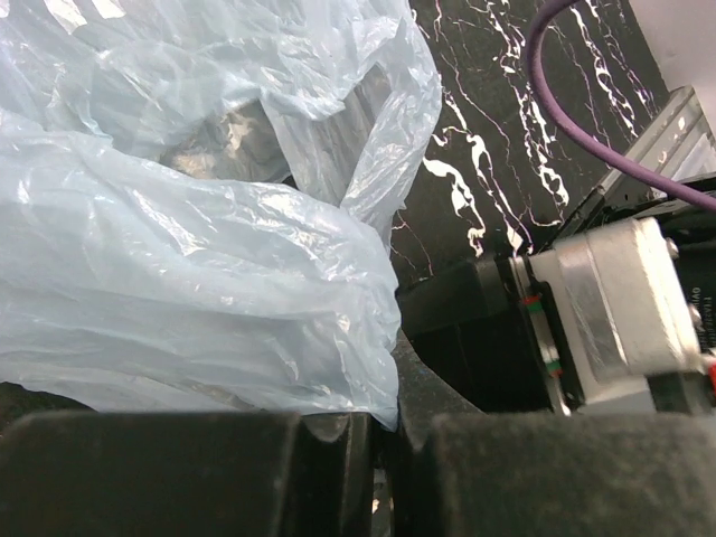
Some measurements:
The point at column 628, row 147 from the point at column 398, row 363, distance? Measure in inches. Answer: About 19.3 inches.
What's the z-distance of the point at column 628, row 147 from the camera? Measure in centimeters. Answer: Depth: 48.4 centimeters.
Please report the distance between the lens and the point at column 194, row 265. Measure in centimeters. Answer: It's 10.0 centimeters away.
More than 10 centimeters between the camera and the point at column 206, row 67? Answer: Yes
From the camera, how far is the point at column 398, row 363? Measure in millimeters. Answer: The depth is 103 millimeters.
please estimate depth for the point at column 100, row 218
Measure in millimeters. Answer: I'd say 100 millimeters.
